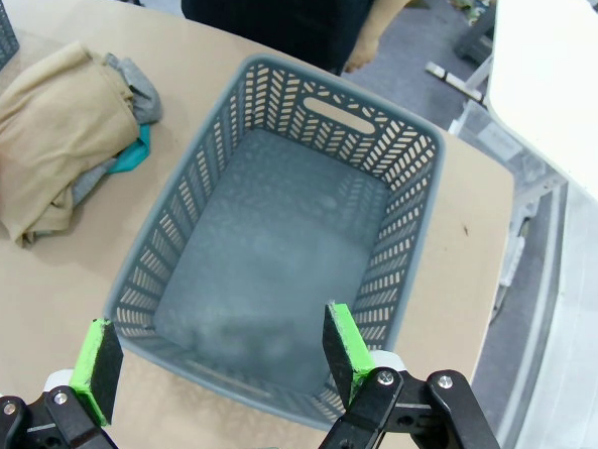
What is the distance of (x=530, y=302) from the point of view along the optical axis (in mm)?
1401

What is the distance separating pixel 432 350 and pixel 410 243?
167 millimetres

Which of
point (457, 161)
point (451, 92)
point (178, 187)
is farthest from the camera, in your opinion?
point (451, 92)

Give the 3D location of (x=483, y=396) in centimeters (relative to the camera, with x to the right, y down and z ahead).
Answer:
(74.9, 69.0, 123.8)

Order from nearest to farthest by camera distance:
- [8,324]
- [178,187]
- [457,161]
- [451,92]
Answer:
[178,187]
[8,324]
[457,161]
[451,92]

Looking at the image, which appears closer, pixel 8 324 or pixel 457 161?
pixel 8 324

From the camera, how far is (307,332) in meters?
0.379

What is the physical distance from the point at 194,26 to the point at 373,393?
564 millimetres

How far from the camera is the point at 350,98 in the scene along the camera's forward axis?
0.351 m

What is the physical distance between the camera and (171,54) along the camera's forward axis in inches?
18.49

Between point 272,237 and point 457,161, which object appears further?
point 457,161

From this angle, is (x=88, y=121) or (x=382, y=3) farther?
(x=382, y=3)

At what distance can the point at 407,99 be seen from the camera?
5.352ft

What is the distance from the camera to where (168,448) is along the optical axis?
0.323m

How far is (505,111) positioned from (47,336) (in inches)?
30.02

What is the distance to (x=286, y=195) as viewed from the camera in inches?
16.70

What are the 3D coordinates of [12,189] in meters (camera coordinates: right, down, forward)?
(-0.316, -0.040, 0.316)

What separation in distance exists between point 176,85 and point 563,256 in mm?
1780

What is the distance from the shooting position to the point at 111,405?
0.101 meters

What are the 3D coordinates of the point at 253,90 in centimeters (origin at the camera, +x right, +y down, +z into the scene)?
(-4.8, -14.3, 37.0)

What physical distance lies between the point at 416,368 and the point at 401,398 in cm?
34.2

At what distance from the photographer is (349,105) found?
362 mm

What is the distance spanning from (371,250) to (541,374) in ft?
4.595
